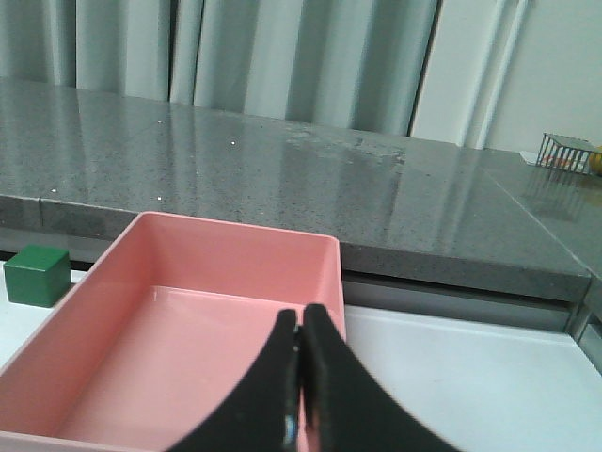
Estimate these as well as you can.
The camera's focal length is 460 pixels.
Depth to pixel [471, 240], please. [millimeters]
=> Approx. 623 mm.
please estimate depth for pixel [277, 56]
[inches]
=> Approx. 45.5 in.
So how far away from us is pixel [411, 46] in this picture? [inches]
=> Approx. 44.5 in.
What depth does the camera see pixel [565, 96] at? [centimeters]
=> Approx. 109.7 cm.
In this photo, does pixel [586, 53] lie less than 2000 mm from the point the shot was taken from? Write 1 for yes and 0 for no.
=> 1
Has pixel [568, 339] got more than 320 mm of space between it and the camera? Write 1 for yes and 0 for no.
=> 1
